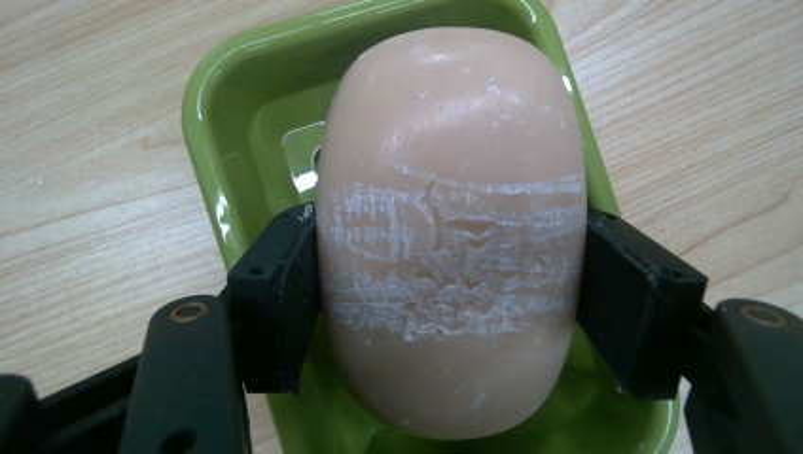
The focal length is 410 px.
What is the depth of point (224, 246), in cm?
9.1
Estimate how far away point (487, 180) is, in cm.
6.7
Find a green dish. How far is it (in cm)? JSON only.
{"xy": [264, 82], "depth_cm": 10.4}
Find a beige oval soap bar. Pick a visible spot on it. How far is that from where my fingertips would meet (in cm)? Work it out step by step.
Where the fingertips would meet: at (436, 254), depth ≈ 11.4 cm
Beige oval soap bar: at (453, 186), depth ≈ 6.7 cm
Forward = object depth - fingertip depth = 6.7 - 11.4 = -4.7 cm
Right of the fingertips ≈ -0.1 cm
Down from the fingertips ≈ -1.4 cm
Straight-line distance = √(forward² + right² + down²) = √((-4.7)² + (-0.1)² + (-1.4)²) = 4.9 cm
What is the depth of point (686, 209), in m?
0.135
